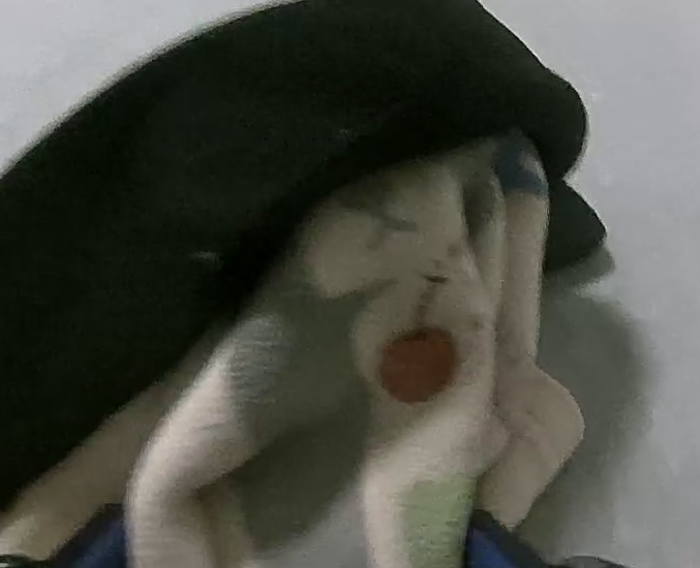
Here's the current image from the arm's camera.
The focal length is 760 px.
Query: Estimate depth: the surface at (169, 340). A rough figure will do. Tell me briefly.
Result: The surface at (169, 340) appears at a camera distance of 0.13 metres.
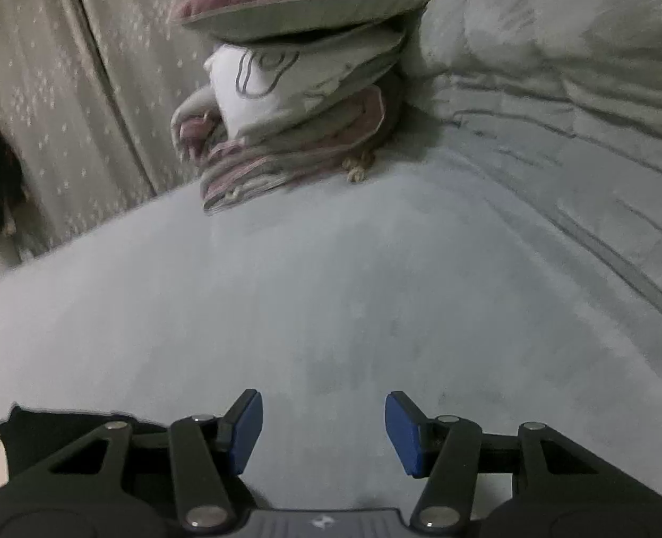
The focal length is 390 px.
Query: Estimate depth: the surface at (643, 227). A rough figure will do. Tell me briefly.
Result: The surface at (643, 227) appears at a camera distance of 0.20 metres.
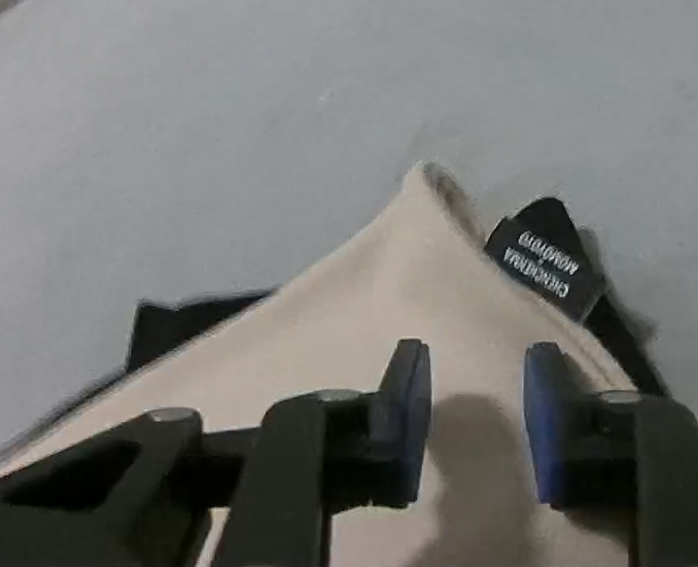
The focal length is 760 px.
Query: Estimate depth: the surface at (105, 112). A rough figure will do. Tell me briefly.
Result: The surface at (105, 112) appears at a camera distance of 0.57 metres.
